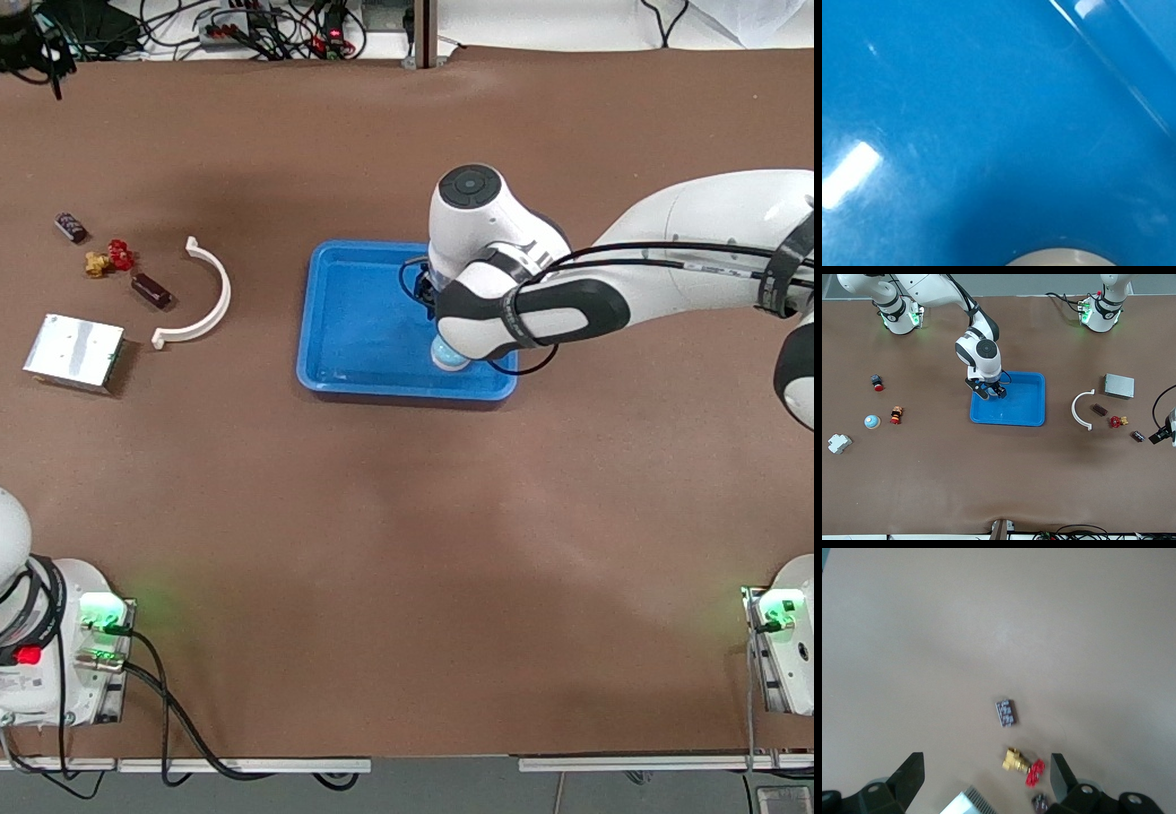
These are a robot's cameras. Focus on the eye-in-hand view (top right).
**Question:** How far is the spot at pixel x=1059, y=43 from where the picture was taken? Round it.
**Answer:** 16 cm, roughly.

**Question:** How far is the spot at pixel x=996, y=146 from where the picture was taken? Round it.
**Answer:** 17 cm, roughly.

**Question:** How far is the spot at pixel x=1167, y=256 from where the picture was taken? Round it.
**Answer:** 17 cm, roughly.

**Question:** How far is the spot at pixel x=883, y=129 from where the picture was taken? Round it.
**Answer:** 17 cm, roughly.

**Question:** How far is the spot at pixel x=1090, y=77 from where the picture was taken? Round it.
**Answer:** 16 cm, roughly.

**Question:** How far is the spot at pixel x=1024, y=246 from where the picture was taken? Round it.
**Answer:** 17 cm, roughly.

